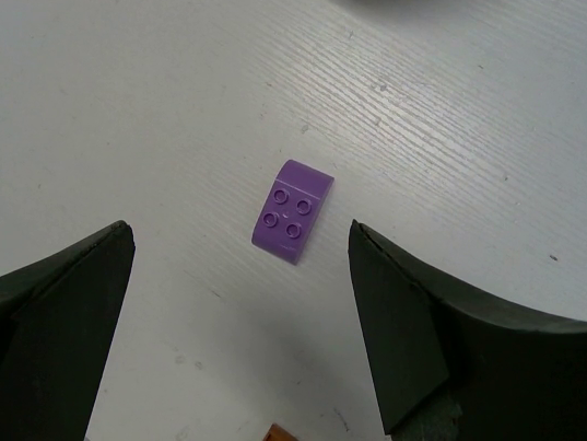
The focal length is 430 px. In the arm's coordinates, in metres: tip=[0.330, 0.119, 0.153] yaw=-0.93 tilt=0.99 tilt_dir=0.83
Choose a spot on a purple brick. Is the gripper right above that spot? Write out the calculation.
Purple brick: at (300, 188)
Where the gripper would land: (301, 226)
Error right in the image ~ -0.001 m
Error up in the image ~ 0.023 m
Image right, in the arm's axes = (cos(yaw), sin(yaw)) = (cos(-0.93), sin(-0.93)) = (0.598, -0.802)
Image up, in the arm's axes = (-sin(yaw), cos(yaw)) = (0.802, 0.598)
Move = error right * image right + error up * image up = -0.001 * (0.598, -0.802) + 0.023 * (0.802, 0.598) = (0.018, 0.015) m
Goal = tip + move = (0.330, 0.119) + (0.018, 0.015) = (0.348, 0.134) m
Distance to move = sqrt(0.018**2 + 0.015**2) = 0.023 m
Lined up (within 0.02 m)? 0.023 >= 0.02, so no
